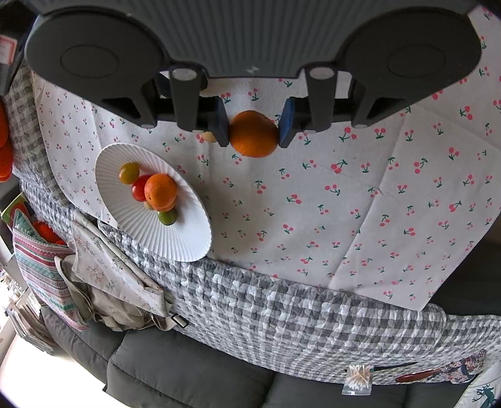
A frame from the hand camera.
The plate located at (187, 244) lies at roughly 35.2 centimeters from the camera.
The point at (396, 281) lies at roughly 29.8 centimeters from the camera.
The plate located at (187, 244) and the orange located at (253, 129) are 26.6 centimeters apart.
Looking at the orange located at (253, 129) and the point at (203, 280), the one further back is the point at (203, 280).
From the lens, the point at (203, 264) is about 38.3 centimeters away.
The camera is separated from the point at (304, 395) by 58.6 centimeters.
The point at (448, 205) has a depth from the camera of 20.0 centimeters.
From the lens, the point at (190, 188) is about 25.4 centimeters away.
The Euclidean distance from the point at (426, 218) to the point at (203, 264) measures 34.6 centimeters.
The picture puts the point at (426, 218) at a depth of 22.2 centimeters.
